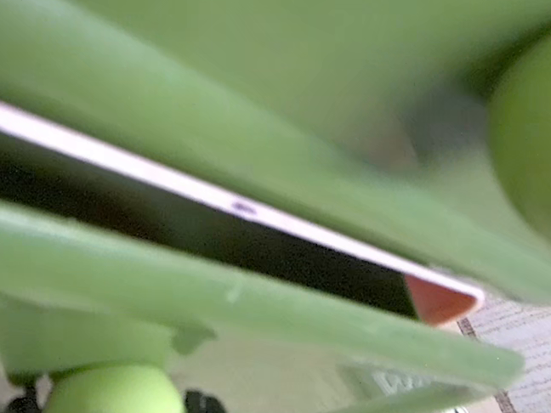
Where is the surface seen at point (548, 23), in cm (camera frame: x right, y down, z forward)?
(2.2, -1.5, 5.5)

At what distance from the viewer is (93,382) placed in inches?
3.29

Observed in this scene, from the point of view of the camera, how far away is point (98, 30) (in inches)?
1.57

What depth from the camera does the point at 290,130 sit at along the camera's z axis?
0.057 m

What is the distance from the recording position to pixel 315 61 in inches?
1.96

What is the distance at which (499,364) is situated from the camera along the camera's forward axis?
13.7cm

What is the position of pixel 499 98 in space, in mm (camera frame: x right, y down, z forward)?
(19, -10, 58)

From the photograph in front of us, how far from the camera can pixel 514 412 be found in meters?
0.635

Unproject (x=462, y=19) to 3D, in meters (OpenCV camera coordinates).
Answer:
(0.015, -0.015, 0.051)

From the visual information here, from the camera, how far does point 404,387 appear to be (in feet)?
0.454

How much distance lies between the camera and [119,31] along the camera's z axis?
4.1cm

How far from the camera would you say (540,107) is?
5.5 centimetres
